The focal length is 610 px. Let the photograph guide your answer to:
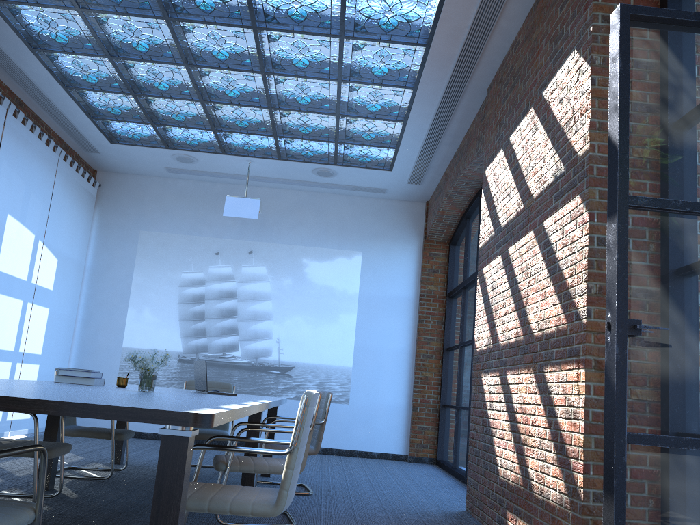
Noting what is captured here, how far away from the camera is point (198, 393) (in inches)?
201

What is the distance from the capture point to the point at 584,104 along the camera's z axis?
137 inches

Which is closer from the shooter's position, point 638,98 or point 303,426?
point 638,98

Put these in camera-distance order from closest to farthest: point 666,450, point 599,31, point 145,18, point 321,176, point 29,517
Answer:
point 666,450
point 29,517
point 599,31
point 145,18
point 321,176

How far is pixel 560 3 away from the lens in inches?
159

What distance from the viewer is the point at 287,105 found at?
6.77m

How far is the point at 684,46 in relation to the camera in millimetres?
2310

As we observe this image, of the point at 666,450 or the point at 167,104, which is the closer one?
the point at 666,450

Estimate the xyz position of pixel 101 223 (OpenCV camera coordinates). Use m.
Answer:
(-3.85, -0.97, 9.38)

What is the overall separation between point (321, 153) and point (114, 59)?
2.83 meters

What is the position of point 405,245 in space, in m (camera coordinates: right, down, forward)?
(0.86, -0.64, 9.52)

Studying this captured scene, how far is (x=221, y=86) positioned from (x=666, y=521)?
5849 mm

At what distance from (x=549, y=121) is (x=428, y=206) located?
5.48 metres

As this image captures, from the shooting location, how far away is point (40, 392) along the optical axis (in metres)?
2.62

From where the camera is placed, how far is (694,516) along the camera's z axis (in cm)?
202

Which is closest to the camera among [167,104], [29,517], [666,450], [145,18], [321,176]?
[666,450]

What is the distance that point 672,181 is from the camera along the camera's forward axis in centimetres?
221

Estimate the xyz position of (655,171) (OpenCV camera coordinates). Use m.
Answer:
(1.12, -0.42, 2.22)

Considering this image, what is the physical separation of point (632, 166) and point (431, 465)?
714 cm

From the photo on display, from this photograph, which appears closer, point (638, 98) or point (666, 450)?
point (666, 450)

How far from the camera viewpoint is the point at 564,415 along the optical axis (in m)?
3.34

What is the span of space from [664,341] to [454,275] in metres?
7.17

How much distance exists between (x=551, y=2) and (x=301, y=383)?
20.7 ft
